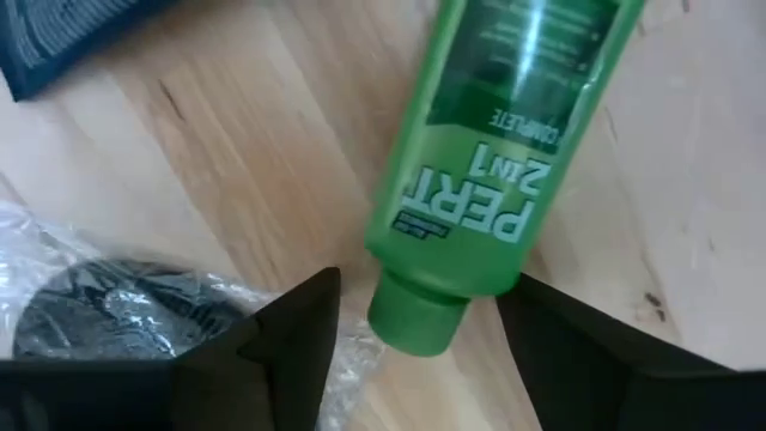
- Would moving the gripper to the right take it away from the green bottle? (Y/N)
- N.
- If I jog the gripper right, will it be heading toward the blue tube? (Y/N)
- N.
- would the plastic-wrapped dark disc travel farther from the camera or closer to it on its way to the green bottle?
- Closer.
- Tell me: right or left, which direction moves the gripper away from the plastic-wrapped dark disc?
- Right.
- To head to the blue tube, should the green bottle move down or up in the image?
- Up.
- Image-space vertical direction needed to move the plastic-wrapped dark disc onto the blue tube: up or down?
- Up.
